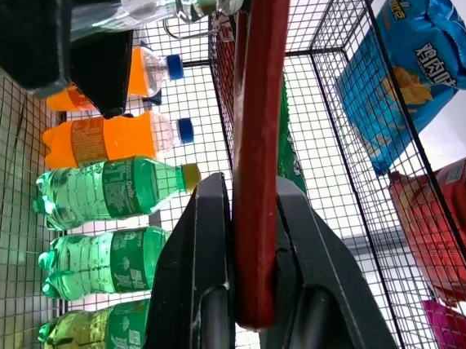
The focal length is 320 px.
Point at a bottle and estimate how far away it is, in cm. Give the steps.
Pixel: (124, 187)
Edge pixels: (33, 205), (199, 173)
Span in pixels = sqrt((199 - 33)**2 + (205 - 173)**2) = 169 px
Physical span ~ 17.1 cm
Distance = focal length * physical span / span in pixels = 320 * 17.1 / 169 = 32.4 cm
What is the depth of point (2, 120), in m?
0.29
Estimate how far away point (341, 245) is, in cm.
6.7
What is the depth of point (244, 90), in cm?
6.0
